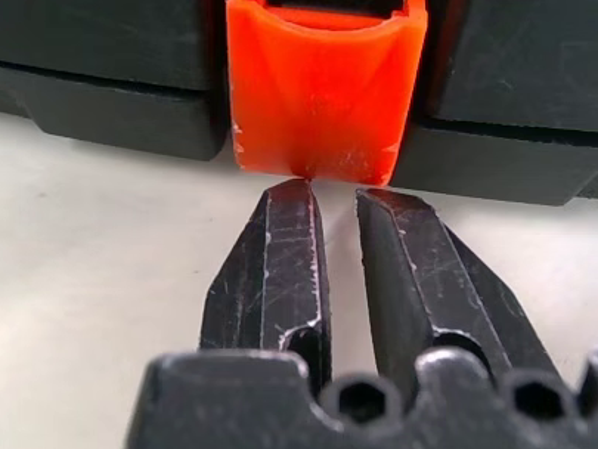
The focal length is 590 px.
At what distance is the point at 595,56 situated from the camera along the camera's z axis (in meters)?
0.076

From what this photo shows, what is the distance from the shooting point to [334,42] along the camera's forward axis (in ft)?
0.230

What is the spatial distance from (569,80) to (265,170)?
0.048m

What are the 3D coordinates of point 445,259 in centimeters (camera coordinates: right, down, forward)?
(1.9, 0.4, 7.4)

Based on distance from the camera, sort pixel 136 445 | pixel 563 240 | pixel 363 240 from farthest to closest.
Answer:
1. pixel 563 240
2. pixel 363 240
3. pixel 136 445

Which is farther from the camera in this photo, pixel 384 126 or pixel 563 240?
pixel 563 240

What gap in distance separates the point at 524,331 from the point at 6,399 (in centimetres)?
8.9

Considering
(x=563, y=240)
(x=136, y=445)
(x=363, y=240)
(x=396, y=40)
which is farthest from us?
(x=563, y=240)

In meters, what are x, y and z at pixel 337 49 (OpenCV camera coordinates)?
(0.005, -0.022, 0.072)

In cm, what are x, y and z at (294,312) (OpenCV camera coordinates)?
(0.0, 0.9, 6.4)

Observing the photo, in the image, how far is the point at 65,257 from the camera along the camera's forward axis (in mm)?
117

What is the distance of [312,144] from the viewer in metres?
0.088

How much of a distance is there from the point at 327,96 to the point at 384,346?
1.40 inches

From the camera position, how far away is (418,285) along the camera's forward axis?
0.070 meters

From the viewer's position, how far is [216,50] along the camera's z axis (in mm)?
89

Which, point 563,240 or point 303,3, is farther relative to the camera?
point 563,240

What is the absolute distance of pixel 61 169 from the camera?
4.99 inches

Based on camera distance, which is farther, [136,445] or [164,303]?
[164,303]

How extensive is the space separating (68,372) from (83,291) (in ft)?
0.051

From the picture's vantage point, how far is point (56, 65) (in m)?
0.095

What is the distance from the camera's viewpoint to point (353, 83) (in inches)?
3.12

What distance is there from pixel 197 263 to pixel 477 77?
6.4 centimetres

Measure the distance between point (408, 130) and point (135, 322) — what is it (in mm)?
62
